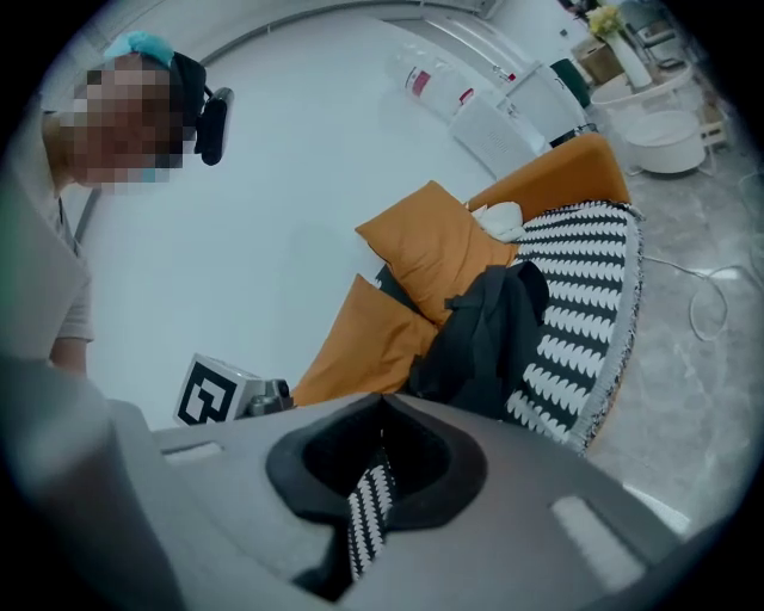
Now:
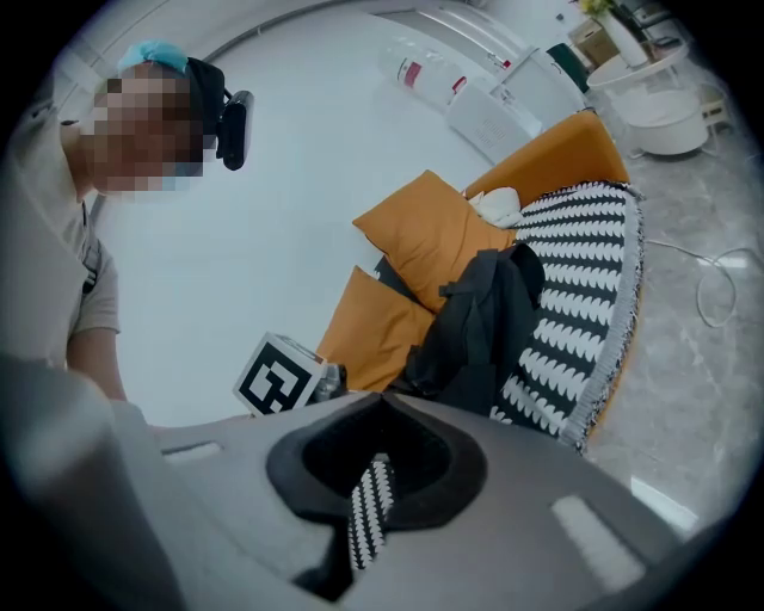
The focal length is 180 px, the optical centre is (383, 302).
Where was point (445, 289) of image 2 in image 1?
[452, 302]
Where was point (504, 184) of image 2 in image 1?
[508, 198]
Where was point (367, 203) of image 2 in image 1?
[370, 210]
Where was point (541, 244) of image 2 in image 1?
[544, 260]
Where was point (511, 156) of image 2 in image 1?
[516, 172]
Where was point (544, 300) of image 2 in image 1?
[548, 316]
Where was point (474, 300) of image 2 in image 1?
[482, 315]
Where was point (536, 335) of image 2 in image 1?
[540, 351]
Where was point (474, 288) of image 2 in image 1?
[481, 303]
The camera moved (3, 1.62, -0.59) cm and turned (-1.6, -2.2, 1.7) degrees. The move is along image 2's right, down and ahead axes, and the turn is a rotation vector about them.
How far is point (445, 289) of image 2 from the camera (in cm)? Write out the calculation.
Same point in image 1: (452, 302)
Lens distortion: small
Without the rotation = (452, 302) rotated by (1.6, 2.2, -1.7) degrees = (460, 295)
Parallax in x = 460 - 445 = 15 px
Pixels from centre = 460 - 383 = 77 px
Depth = (focal length * move right - pixels from centre * move ahead) / parallax = (180 * 3 - 77 * (-0.59)) / 15 = (540 - (-45.43)) / 15 = 585.43 / 15 = 39.0 cm
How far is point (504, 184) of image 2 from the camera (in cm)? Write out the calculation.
Same point in image 1: (508, 198)
Lens distortion: too large to triangulate
Estimated depth ~ 49.4 cm
